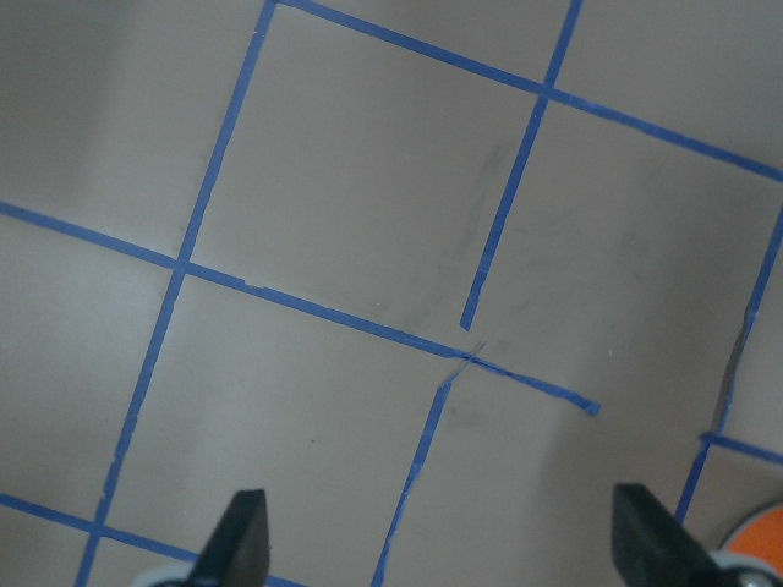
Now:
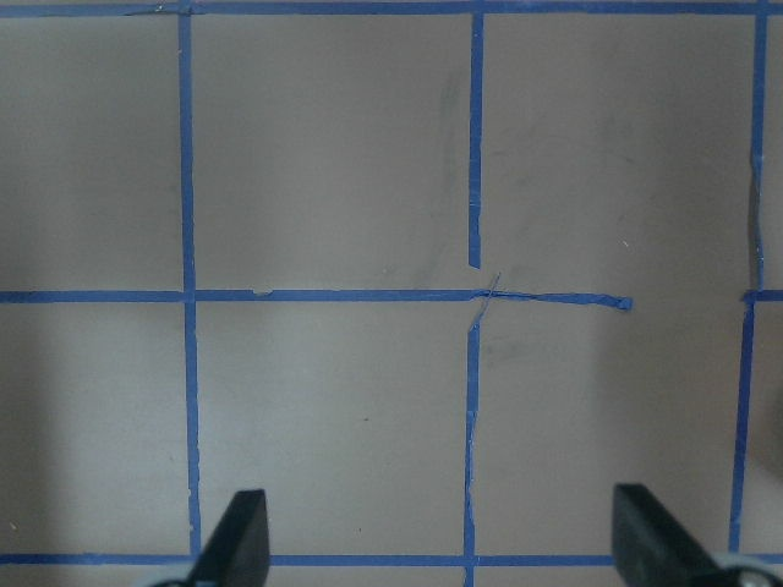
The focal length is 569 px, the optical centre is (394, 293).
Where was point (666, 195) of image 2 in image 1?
[660, 319]
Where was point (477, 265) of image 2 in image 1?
[467, 328]
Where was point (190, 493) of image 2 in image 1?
[113, 460]
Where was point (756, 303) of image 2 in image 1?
[711, 446]
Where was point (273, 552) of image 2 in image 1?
[176, 544]
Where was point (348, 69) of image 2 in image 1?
[407, 104]
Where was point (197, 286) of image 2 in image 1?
[192, 259]
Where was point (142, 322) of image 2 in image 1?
[125, 276]
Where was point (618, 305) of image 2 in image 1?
[585, 407]
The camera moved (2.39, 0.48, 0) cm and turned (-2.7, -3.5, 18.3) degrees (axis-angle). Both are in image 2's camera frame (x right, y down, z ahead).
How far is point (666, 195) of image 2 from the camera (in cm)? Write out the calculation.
In image 1: (660, 319)
Lens distortion: small
With the camera's turn undone = (660, 319) rotated by (2.7, 3.5, -18.3) degrees = (694, 200)
Shift in x = 694 − 666 = 28 px
Pixels from centre = 694 − 394 = 300 px
Depth = (focal length × move right − pixels from centre × move ahead) ÷ shift = (569 × 2.39 − 300 × 0) ÷ 28 = (1359.91 − 0) ÷ 28 = 1359.91 ÷ 28 = 48.6 cm
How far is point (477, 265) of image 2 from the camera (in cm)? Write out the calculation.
In image 1: (467, 328)
Lens distortion: small
With the camera's turn undone = (467, 328) rotated by (2.7, 3.5, -18.3) degrees = (505, 271)
Shift in x = 505 − 477 = 28 px
Pixels from centre = 505 − 394 = 111 px
Depth = (focal length × move right − pixels from centre × move ahead) ÷ shift = (569 × 2.39 − 111 × 0) ÷ 28 = (1359.91 − 0) ÷ 28 = 1359.91 ÷ 28 = 48.6 cm
